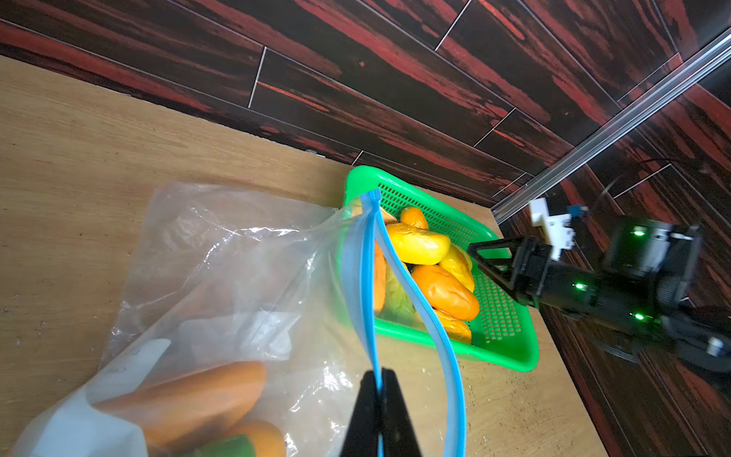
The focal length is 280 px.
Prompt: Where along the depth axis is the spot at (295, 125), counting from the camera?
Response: 50.6 cm.

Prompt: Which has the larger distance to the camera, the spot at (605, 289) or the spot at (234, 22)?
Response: The spot at (234, 22).

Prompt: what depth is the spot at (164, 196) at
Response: 36.3 cm.

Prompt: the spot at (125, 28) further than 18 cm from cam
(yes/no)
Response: Yes.

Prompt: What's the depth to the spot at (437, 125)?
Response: 55.9 cm.

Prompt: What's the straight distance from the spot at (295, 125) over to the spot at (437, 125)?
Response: 27.8 cm.

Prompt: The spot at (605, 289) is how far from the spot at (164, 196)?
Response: 52.8 cm.

